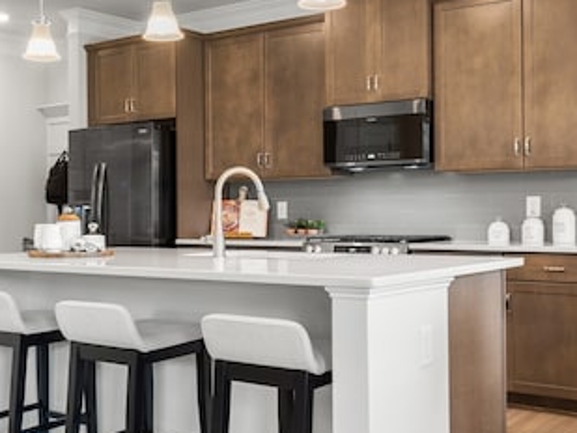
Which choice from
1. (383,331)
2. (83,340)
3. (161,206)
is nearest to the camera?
(383,331)

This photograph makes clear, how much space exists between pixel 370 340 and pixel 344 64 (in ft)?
10.4

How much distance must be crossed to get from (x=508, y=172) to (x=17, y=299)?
2.89 metres

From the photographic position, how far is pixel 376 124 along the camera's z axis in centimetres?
517

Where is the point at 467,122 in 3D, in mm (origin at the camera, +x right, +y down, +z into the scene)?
(1021, -538, 4911)

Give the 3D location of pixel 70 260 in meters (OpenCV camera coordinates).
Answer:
(-0.85, 0.17, 3.30)

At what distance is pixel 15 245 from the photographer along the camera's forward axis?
7.53m

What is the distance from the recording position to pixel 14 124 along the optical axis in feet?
24.9

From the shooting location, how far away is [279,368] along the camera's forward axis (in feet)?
8.27

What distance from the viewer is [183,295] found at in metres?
3.26

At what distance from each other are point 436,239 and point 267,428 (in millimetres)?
2379

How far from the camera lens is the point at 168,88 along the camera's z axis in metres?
6.00

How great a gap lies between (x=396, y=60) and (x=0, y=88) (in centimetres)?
398

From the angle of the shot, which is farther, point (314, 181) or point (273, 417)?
point (314, 181)

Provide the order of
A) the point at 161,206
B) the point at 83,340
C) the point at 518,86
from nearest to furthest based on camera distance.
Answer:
the point at 83,340 → the point at 518,86 → the point at 161,206

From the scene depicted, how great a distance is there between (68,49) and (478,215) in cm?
358

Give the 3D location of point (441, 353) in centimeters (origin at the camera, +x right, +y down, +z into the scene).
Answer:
(49, 44, 275)

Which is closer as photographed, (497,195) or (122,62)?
(497,195)

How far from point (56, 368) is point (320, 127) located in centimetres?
261

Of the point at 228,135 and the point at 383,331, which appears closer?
the point at 383,331

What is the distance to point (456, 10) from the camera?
4925mm

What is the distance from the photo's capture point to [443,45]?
4978 mm

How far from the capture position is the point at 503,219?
515 cm
